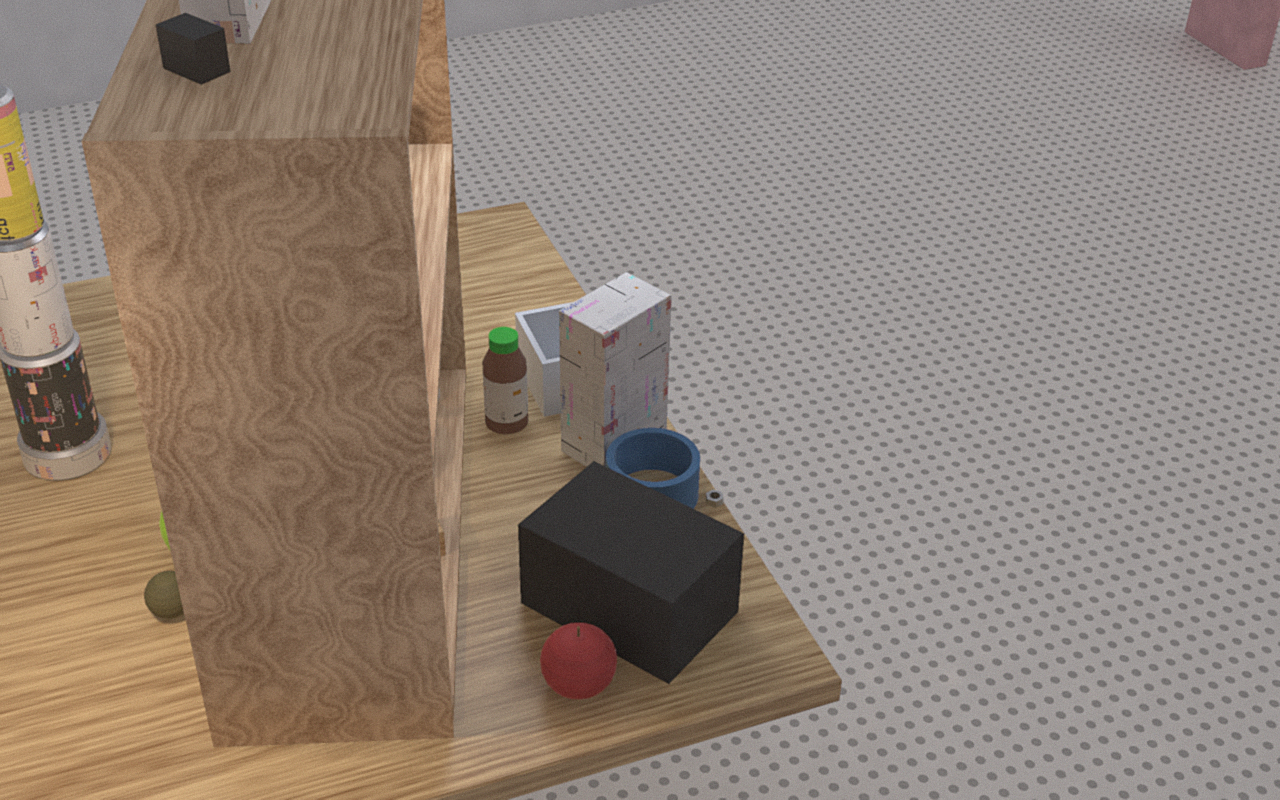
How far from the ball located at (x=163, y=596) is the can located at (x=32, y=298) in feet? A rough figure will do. 1 foot
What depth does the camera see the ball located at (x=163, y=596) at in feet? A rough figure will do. 5 feet
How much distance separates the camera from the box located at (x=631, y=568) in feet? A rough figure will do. 4 feet
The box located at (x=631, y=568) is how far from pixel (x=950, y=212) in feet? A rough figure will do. 8 feet
